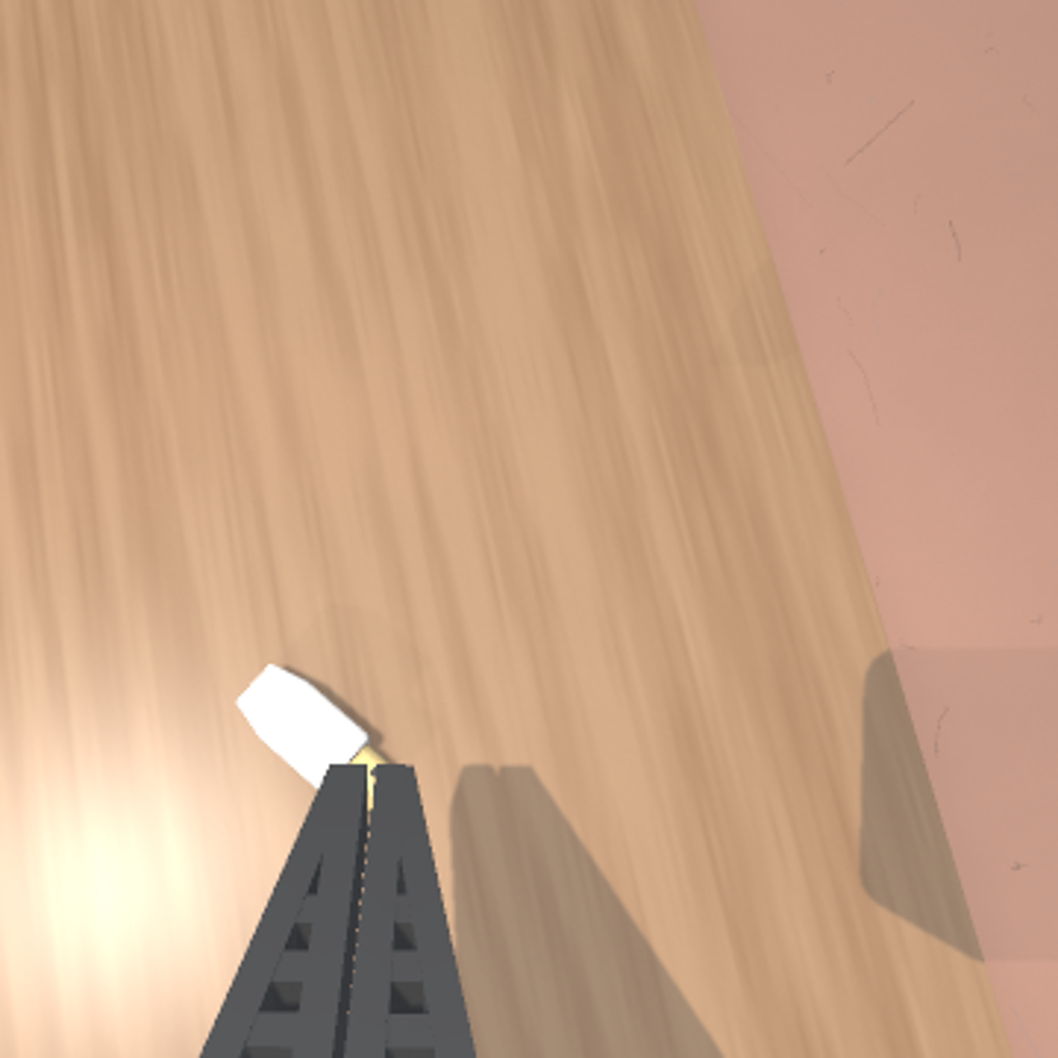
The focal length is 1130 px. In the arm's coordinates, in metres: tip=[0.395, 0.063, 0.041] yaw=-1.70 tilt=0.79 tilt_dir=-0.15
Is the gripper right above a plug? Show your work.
Plug: at (307, 727)
Going straight down, the gripper lands at: (388, 803)
Gap right in the image ≈ -0.012 m
Gap up in the image ≈ 0.010 m
Image right, in the arm's axes = (cos(yaw), sin(yaw)) = (cos(-1.70), sin(-1.70)) = (-0.129, -0.992)
Image up, in the arm's axes = (-sin(yaw), cos(yaw)) = (0.992, -0.129)
Move = gap right × image right + gap up × image up = -0.012 × (-0.129, -0.992) + 0.010 × (0.992, -0.129) = (0.011, 0.011) m
Target = tip + move = (0.395, 0.063) + (0.011, 0.011) = (0.406, 0.074) m
Distance to move = √(0.011² + 0.011²) = 0.016 m
Lined up (within 0.02 m)? 0.016 < 0.02, so yes
